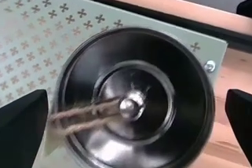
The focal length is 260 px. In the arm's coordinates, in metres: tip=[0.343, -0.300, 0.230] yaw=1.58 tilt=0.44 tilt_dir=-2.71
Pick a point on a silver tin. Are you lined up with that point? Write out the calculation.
Silver tin: pixel (132, 106)
Where the gripper would land: (155, 87)
Error right in the picture: about -0.015 m
Error up in the picture: about -0.013 m
Picture right, in the arm's axes = (cos(yaw), sin(yaw)) = (cos(1.58), sin(1.58)) = (-0.009, 1.000)
Picture up, in the arm's axes = (-sin(yaw), cos(yaw)) = (-1.000, -0.009)
Move = error right * picture right + error up * picture up = -0.015 * (-0.009, 1.000) + (-0.013) * (-1.000, -0.009) = (0.013, -0.015) m
Target = tip + move = (0.343, -0.300) + (0.013, -0.015) = (0.356, -0.315) m
Length of the move = sqrt(0.013^2 + (-0.015)^2) = 0.01985 m
Lined up (within 0.02 m)? 0.01985 < 0.02, so yes
